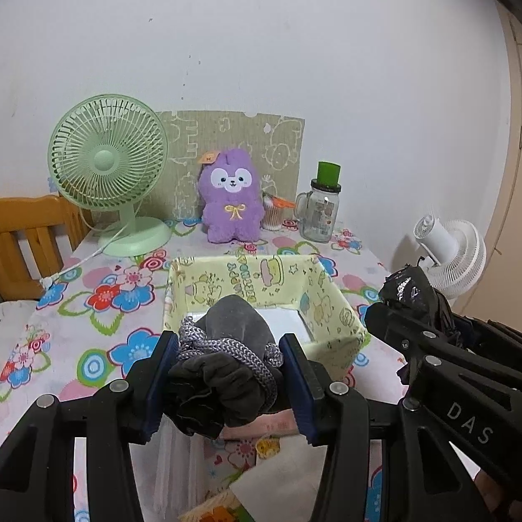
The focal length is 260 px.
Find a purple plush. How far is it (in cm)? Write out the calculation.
Position in the image: (229, 196)
Endpoints: (202, 200), (260, 192)
Apparent size = √((260 − 202)² + (200 − 192)²) = 59 px
Physical size ≈ 13.2 cm
Depth = focal length × physical size / apparent size = 260 × 13.2 / 59 = 58.2 cm
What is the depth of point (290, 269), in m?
0.343
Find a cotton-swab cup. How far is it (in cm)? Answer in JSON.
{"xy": [273, 213], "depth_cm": 60.2}
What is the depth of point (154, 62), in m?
0.435
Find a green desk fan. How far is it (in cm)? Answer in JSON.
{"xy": [106, 167], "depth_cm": 36.1}
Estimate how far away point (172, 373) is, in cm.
9.2
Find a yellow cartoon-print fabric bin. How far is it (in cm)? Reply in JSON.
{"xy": [332, 300], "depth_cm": 28.4}
